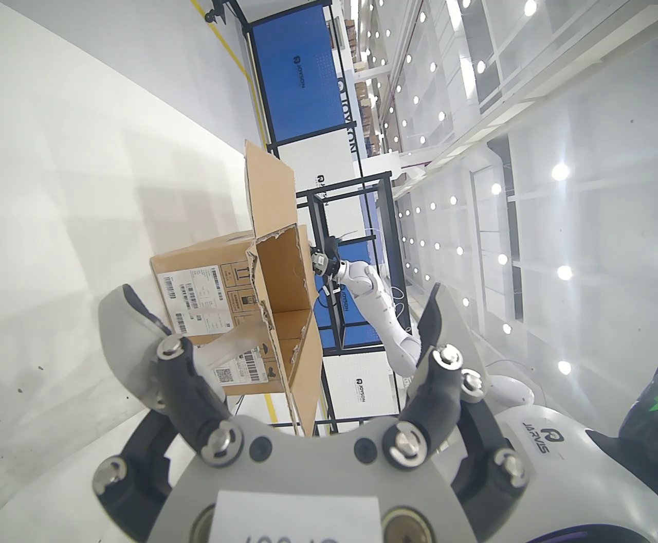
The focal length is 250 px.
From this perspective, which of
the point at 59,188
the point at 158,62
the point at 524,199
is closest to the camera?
the point at 59,188

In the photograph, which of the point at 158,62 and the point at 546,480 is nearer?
the point at 546,480

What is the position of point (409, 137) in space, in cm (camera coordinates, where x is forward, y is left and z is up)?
(521.6, -206.2, 300.3)

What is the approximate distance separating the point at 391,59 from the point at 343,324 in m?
5.455

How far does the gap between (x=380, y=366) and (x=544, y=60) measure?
4.438 m

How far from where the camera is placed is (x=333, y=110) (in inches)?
117.85

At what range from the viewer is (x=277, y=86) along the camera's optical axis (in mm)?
3017

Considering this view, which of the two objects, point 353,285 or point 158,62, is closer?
point 353,285

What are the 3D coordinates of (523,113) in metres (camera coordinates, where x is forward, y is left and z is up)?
(3.490, -3.189, 2.480)

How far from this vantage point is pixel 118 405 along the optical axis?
0.862 feet

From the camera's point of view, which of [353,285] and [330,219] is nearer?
[353,285]

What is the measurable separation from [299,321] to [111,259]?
390mm

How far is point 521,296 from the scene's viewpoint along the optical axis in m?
4.109

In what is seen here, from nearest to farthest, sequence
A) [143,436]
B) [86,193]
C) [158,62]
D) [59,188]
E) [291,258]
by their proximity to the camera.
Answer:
[143,436] < [59,188] < [86,193] < [291,258] < [158,62]

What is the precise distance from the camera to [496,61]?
3.353 metres

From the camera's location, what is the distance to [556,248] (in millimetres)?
3359

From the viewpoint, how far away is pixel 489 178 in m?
4.244

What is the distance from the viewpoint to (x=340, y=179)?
313.3cm

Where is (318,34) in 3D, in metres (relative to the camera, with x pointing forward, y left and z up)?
(2.845, -0.047, 2.945)

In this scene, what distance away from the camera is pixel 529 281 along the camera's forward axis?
389.7 centimetres

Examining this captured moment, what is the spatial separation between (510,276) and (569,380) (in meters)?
1.809

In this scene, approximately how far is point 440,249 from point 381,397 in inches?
151.56

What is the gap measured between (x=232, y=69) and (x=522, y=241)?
15.660ft
